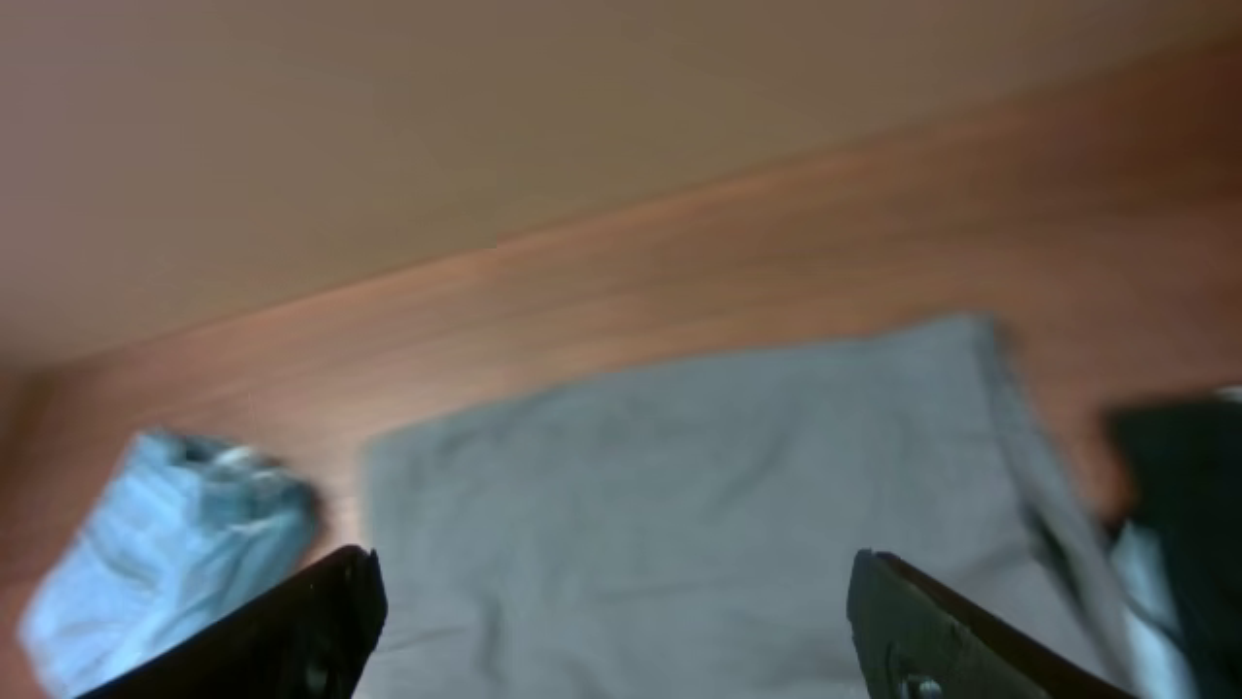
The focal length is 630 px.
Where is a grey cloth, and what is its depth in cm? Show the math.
Position in the image: (701, 507)
Opposite edges: (364, 523), (1080, 502)
Span in the image = sqrt((1080 - 364)^2 + (523 - 502)^2) = 716 px
Actual span: about 52.8 cm
Distance from the camera = focal length * actual span / span in the image = 630 * 52.8 / 716 = 46.5 cm
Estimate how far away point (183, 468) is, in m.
0.543
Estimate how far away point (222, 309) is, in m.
0.710
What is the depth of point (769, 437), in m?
0.459
